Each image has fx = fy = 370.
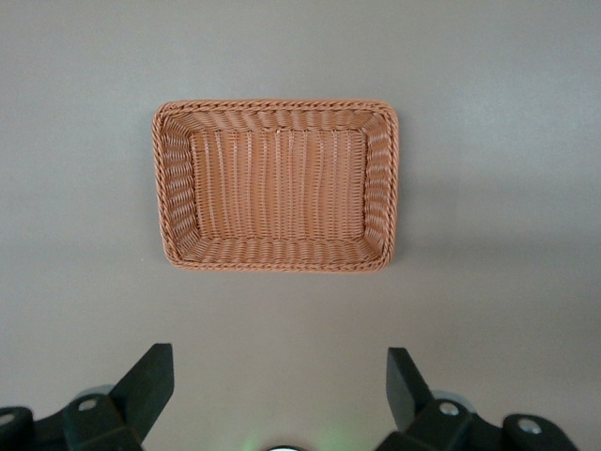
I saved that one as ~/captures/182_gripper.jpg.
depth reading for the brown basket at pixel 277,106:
50cm
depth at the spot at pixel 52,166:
59cm
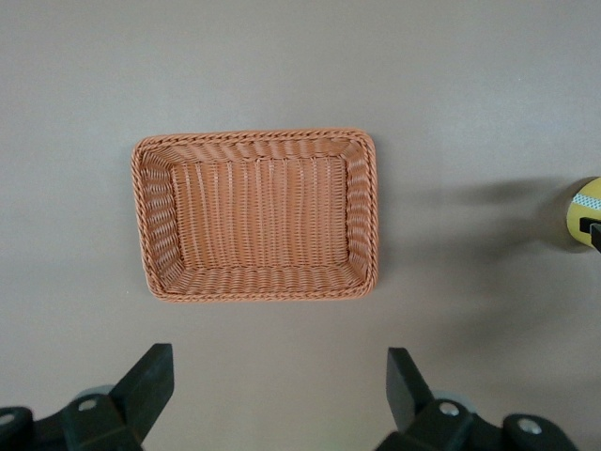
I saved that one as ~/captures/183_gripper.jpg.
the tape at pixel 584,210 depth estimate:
54cm
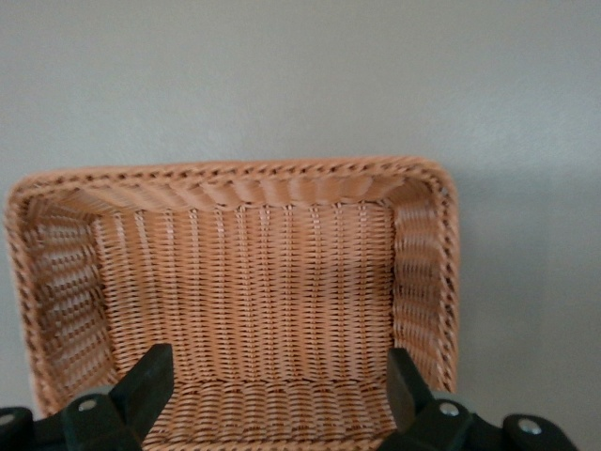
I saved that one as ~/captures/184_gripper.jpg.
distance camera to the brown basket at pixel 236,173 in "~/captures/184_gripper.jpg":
27cm
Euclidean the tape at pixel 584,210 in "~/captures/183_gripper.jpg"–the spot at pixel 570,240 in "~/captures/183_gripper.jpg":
6cm
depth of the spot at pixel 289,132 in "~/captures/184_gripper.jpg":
33cm
